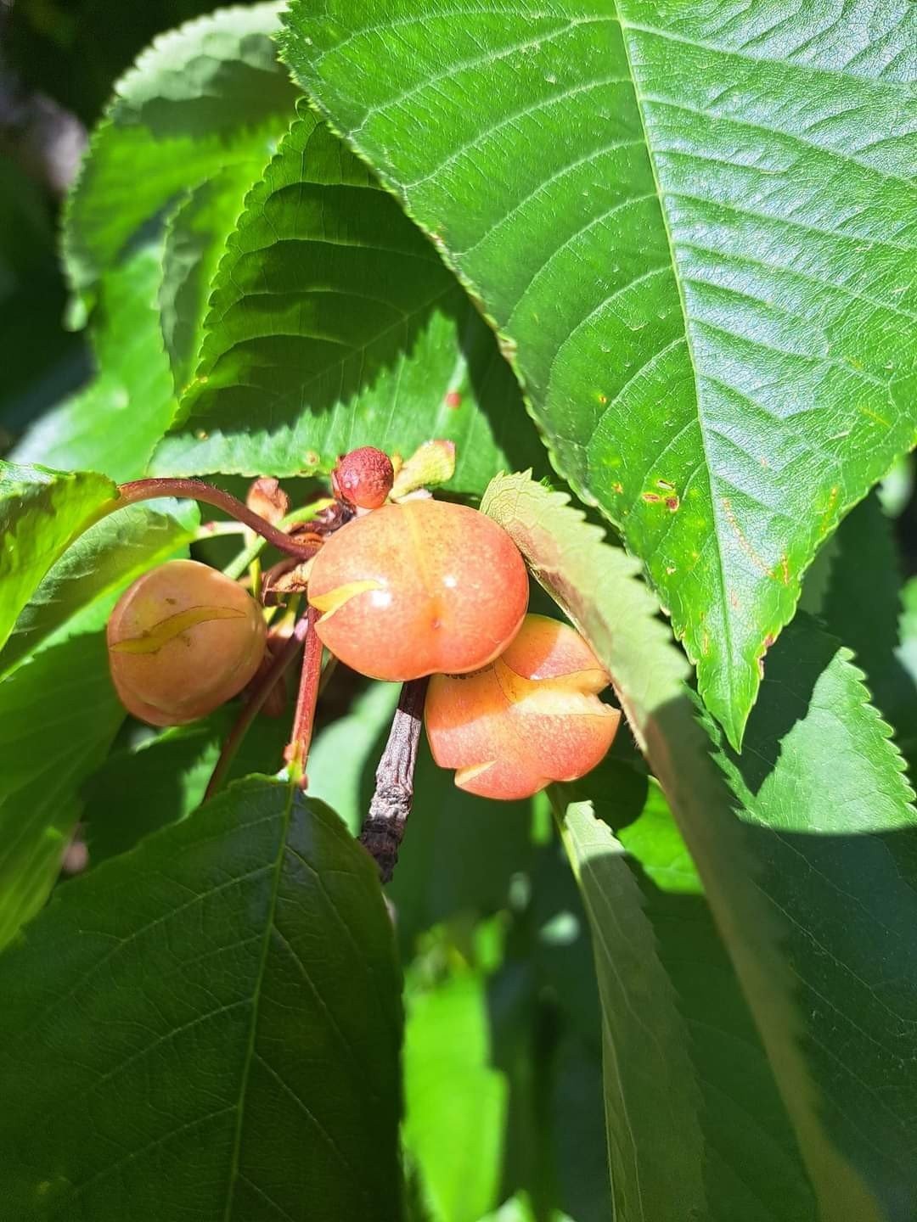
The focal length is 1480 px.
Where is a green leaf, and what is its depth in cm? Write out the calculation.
Pixel: (340, 336)
Opposite edges: (241, 219), (469, 490)
Apparent size = sqrt((469 - 241)^2 + (490 - 219)^2) = 354 px
True size: about 4.1 cm
Distance = focal length * true size / apparent size = 1480 * 4.1 / 354 = 17.1 cm
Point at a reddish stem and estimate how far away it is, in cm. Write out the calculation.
Pixel: (222, 504)
Opposite edges: (121, 484), (319, 545)
Apparent size = sqrt((319 - 121)^2 + (545 - 484)^2) = 207 px
True size: about 2.2 cm
Distance = focal length * true size / apparent size = 1480 * 2.2 / 207 = 15.7 cm
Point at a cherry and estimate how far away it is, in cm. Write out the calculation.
Pixel: (419, 591)
Opposite edges: (311, 602), (526, 580)
Apparent size = sqrt((526 - 311)^2 + (602 - 580)^2) = 216 px
True size: about 2.1 cm
Distance = focal length * true size / apparent size = 1480 * 2.1 / 216 = 14.4 cm
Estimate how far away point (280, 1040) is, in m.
0.151
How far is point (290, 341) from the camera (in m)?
0.170
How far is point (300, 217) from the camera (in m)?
0.162
